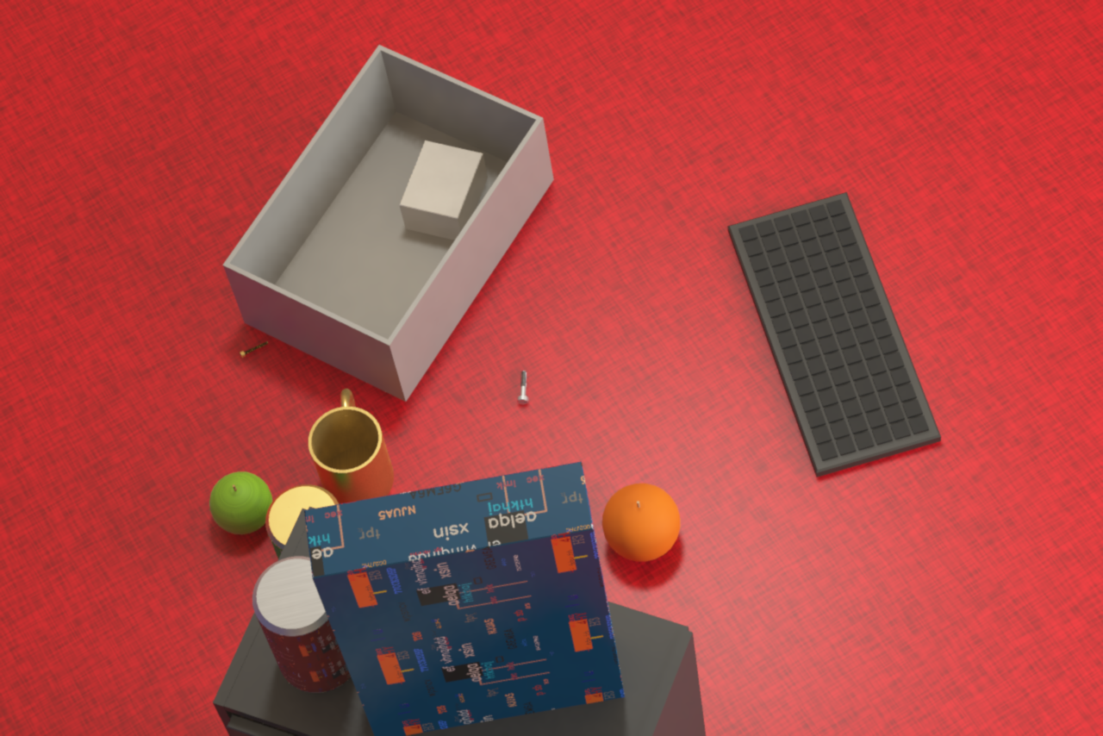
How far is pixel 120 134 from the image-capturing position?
3250 mm

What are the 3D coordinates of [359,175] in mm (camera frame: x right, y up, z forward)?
(-205, 206, 3193)

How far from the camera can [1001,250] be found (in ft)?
10.107

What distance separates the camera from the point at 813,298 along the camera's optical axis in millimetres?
3055

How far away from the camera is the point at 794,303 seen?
3.054m

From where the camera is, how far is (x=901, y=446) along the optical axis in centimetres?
297.0

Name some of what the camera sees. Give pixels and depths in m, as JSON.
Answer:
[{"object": "bolt", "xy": [523, 389], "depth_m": 3.045}, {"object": "box", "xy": [468, 600], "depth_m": 2.132}]

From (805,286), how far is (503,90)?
415mm

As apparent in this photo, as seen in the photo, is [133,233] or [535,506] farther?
[133,233]

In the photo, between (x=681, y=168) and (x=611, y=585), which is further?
(x=681, y=168)

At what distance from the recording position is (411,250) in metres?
3.143

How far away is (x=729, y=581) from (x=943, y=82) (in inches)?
24.45

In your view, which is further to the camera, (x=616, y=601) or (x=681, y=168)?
(x=681, y=168)

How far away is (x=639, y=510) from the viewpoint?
289.9 centimetres

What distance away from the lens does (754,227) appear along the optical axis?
3.101 m

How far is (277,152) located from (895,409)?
0.733 m

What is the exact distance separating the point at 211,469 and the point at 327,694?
0.725 m

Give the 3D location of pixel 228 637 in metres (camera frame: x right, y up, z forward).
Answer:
(-0.319, -0.266, 2.954)
